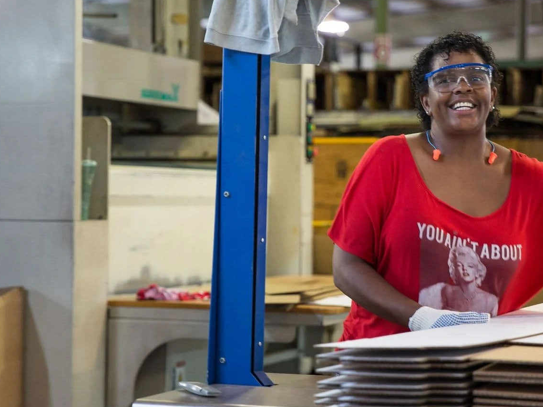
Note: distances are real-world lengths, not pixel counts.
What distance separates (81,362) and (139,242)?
755mm

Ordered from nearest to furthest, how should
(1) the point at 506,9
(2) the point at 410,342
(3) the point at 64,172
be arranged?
(2) the point at 410,342 → (3) the point at 64,172 → (1) the point at 506,9

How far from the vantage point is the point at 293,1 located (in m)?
2.20

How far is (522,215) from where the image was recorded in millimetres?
2470

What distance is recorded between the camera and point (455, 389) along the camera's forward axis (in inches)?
67.9

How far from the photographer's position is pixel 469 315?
2.14 m

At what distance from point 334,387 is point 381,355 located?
0.96ft

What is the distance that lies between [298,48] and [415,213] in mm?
497

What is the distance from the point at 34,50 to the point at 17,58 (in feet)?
0.26

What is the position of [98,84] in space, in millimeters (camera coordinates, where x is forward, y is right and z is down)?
(4528, -797, -550)

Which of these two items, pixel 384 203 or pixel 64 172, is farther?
pixel 64 172

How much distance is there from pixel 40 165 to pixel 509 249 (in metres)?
2.09

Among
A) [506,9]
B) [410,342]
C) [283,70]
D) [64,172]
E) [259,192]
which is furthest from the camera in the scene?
[506,9]

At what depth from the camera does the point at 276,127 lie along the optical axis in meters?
5.43

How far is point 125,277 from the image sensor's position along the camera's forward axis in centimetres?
442

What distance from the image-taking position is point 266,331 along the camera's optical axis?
4346mm

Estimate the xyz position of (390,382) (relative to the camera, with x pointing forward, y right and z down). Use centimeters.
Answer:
(174, 21, 32)

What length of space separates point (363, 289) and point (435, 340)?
62cm

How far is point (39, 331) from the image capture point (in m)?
3.89

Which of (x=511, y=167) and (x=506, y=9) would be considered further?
(x=506, y=9)

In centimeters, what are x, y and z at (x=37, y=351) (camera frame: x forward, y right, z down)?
(390, -91, 58)

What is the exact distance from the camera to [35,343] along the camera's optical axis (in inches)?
153

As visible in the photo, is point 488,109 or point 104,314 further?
point 104,314
